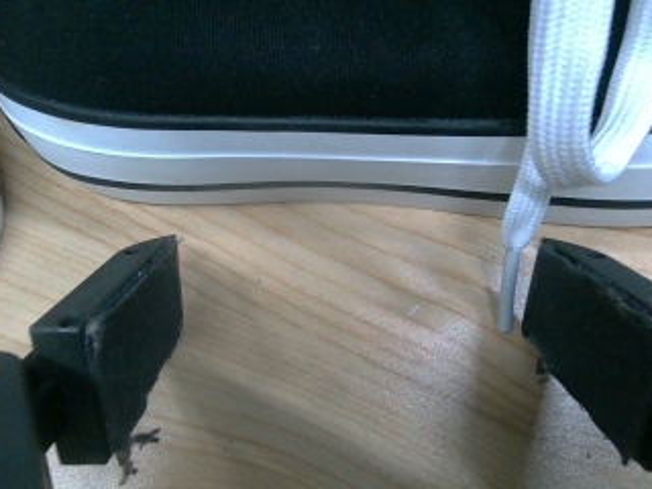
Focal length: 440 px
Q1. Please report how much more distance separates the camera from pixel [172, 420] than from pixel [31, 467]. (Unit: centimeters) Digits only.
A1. 5.0

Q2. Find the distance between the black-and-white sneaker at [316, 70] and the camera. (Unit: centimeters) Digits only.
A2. 8.4

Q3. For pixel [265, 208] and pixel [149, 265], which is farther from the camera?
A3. pixel [265, 208]

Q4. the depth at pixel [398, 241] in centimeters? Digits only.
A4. 11.4

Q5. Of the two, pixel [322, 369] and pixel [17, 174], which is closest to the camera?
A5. pixel [322, 369]

